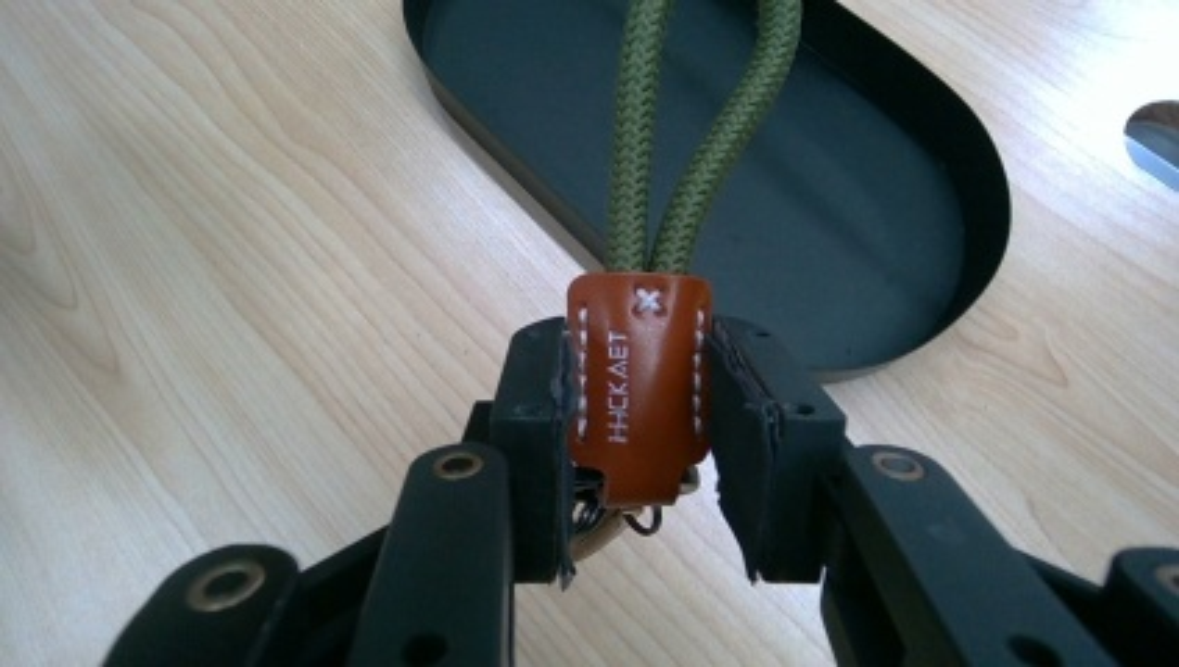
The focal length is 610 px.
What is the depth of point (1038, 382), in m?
0.243
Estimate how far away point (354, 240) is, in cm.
27.3
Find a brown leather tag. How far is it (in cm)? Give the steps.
Pixel: (640, 312)
Opposite edges: (639, 273), (639, 504)
Size in pixels = 504 - 273 = 231 px
Physical size ~ 3.6 cm
Distance from the camera = focal length * physical size / size in pixels = 610 * 3.6 / 231 = 9.5 cm
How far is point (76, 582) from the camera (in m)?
0.233
